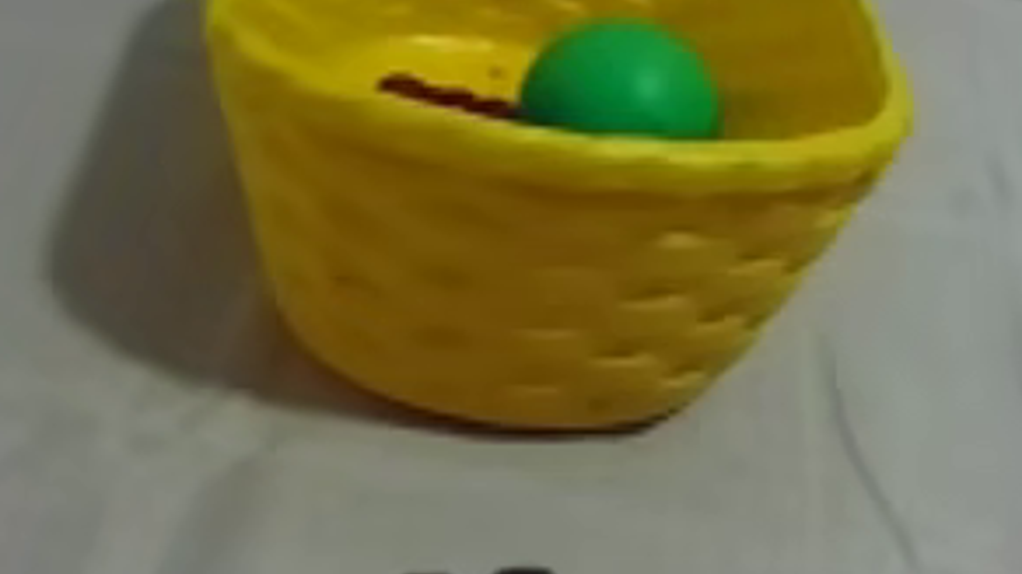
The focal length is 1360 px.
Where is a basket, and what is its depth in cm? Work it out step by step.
Location: (530, 274)
Opposite edges: (211, 7), (848, 209)
Apparent size = √((848 - 211)² + (209 - 7)²) = 668 px
Real size ≈ 16.5 cm
Distance = focal length · real size / apparent size = 1360 · 16.5 / 668 = 33.6 cm
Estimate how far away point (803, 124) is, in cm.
40.4
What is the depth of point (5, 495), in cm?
35.0
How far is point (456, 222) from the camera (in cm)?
31.7
